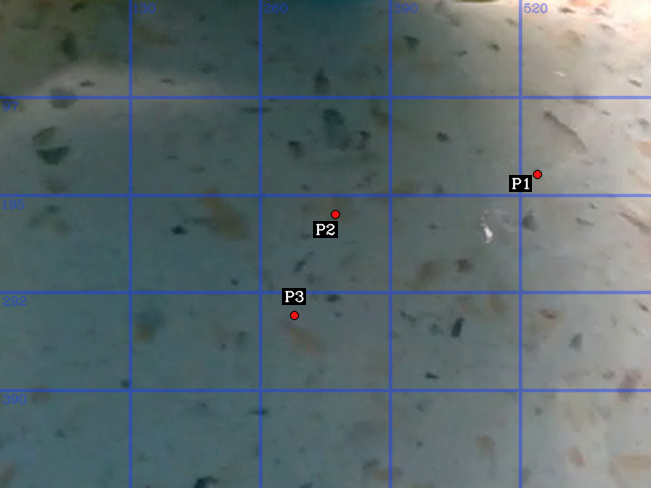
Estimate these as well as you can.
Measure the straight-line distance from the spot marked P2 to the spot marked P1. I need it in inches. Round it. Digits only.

1

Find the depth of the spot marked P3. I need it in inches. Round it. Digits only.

3

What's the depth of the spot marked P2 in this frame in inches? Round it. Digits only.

3

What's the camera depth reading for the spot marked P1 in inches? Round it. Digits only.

4

